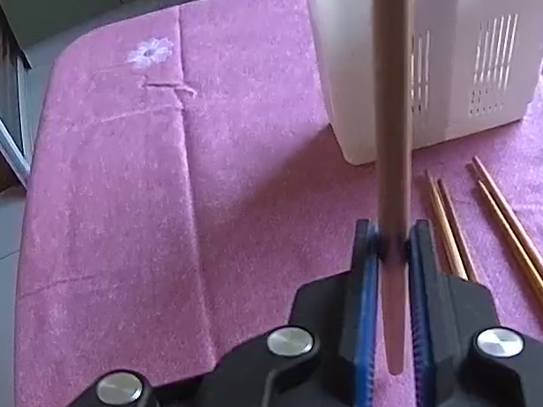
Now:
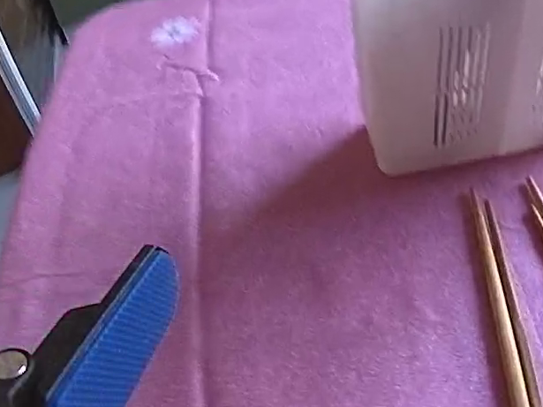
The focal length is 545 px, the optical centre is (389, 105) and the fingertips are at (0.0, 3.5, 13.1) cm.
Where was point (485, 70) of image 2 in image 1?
[428, 70]
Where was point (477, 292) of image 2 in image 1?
[438, 257]
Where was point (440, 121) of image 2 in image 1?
[394, 116]
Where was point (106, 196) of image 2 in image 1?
[109, 206]
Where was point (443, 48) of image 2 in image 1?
[393, 56]
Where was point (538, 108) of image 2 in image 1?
[476, 98]
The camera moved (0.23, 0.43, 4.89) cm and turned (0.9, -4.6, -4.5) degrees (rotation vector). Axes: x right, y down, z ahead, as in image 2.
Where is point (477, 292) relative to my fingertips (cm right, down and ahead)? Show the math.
Match in image 1: (438, 257)
Lens distortion: too large to triangulate
Estimated depth ~ 24.2 cm
Right of the camera ~ 4.1 cm
Down from the camera ~ 8.8 cm
From the fingertips = (right, down, depth) - fingertips = (4.1, 8.8, 24.2) - (0.0, 3.5, 13.1) = (4.1, 5.3, 11.1) cm
Is that point where the fingertips would close? no
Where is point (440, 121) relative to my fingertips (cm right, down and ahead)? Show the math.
Match in image 1: (394, 116)
Lens distortion: small
Without the rotation = (394, 116) rotated by (-0.9, 4.6, 4.5) degrees = (437, 127)
Shift in y = 127 - 121 = 6 px, too small to triangulate
Estimated depth ~ 27.0 cm
Right of the camera = (x - centre x) * depth / focal length = (440 - 389) * 27.0 / 545 = 2.5 cm
Down from the camera = (y - centre y) * depth / focal length = (121 - 105) * 27.0 / 545 = 0.8 cm
From the fingertips = (right, down, depth) - fingertips = (2.5, 0.8, 27.0) - (0.0, 3.5, 13.1) = (2.5, -2.7, 13.9) cm
Is that point where the fingertips would close? no
